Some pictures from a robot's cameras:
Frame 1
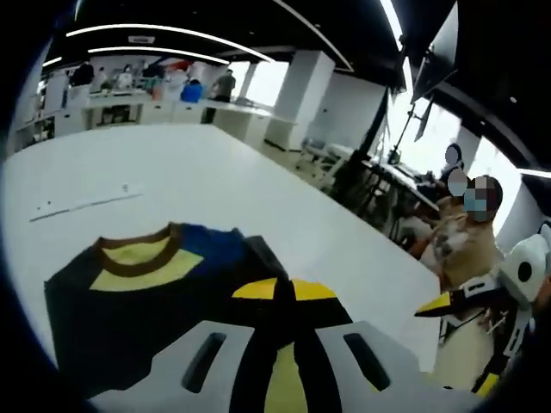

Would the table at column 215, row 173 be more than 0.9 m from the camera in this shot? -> No.
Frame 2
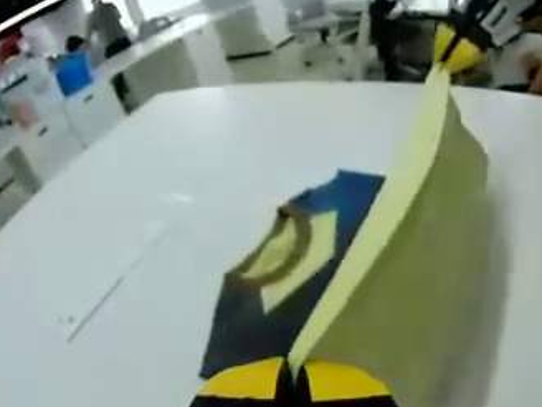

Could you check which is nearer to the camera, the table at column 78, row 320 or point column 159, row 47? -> The table at column 78, row 320.
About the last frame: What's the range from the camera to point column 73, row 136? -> 2.076 m.
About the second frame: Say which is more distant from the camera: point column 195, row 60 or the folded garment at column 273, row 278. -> Point column 195, row 60.
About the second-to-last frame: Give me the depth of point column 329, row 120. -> 4.360 m.
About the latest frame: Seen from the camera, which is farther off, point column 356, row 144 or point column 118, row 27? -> Point column 118, row 27.
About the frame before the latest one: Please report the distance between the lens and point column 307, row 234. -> 0.333 m.
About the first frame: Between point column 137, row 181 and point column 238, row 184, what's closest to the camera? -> Point column 137, row 181.
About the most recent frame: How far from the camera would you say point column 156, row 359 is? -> 0.339 m.
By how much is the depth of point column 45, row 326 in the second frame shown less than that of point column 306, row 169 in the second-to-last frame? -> 2.763 m.
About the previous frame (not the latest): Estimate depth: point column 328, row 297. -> 0.086 m.
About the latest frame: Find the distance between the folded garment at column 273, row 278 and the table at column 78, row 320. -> 0.286 m.
